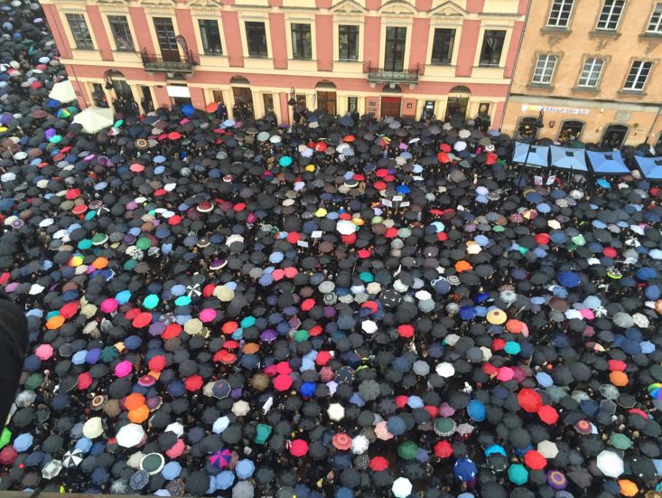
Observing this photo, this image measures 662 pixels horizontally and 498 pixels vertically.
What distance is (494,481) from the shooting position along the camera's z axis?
1761 centimetres

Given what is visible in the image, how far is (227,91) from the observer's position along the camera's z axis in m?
36.5

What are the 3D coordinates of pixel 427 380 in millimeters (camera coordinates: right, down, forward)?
(4129, 5595, 21062)

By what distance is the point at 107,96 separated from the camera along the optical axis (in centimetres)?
3775

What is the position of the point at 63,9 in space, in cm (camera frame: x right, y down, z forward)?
(-1847, -1654, 3406)

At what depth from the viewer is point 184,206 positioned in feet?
95.8

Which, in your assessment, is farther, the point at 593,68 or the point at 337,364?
the point at 593,68

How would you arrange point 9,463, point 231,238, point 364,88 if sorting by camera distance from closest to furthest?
point 9,463 < point 231,238 < point 364,88

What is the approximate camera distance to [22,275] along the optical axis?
25.1 meters

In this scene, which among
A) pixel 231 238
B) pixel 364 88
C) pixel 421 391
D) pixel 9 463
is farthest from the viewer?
pixel 364 88

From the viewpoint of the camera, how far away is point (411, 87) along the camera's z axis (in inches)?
1362

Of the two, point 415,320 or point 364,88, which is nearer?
point 415,320

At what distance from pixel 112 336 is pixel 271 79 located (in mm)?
21626

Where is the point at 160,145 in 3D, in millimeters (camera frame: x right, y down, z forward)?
(-11891, -7236, 34344)

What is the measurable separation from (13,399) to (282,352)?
18.0 meters

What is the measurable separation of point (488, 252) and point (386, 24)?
1681 centimetres

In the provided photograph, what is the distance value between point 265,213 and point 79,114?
1730 centimetres

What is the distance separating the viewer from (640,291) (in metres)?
24.6

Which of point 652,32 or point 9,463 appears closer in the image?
point 9,463

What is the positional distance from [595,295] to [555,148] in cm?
1202

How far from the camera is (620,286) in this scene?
81.1 feet

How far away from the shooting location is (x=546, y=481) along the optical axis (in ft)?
58.2

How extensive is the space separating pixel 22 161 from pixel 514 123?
112 ft
